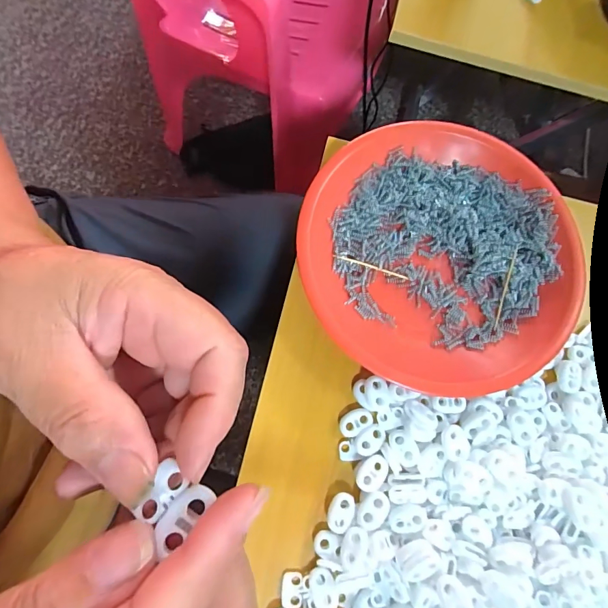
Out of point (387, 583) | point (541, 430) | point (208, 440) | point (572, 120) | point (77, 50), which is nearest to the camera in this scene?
point (208, 440)

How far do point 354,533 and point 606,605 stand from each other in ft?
0.452

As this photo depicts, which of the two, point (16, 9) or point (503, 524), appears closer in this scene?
point (503, 524)

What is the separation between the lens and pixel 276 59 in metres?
0.524

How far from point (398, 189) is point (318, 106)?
0.387 m

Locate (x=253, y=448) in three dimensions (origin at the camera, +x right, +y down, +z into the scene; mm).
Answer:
(-32, 92, 250)

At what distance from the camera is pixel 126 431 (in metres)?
0.119

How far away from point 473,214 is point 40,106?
1040 millimetres

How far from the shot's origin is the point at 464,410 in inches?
10.10

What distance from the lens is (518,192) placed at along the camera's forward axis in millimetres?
293

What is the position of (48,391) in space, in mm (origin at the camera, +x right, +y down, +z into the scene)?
(-75, 26, 116)

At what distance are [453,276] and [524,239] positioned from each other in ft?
0.192

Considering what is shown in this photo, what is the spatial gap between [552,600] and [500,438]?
84 mm

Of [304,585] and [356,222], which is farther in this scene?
[356,222]

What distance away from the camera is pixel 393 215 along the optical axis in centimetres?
29.3

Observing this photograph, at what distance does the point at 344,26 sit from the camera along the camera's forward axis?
0.641 meters

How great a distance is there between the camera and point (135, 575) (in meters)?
0.105

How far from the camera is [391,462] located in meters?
0.246

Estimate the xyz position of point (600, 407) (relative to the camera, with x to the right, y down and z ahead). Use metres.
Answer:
(0.197, 0.069, 0.261)

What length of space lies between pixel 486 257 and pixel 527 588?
0.201 meters

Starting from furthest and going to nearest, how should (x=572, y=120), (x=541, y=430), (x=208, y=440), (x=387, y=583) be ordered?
(x=572, y=120) > (x=541, y=430) > (x=387, y=583) > (x=208, y=440)

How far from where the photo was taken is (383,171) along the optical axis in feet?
0.967

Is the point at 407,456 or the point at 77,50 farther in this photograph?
the point at 77,50
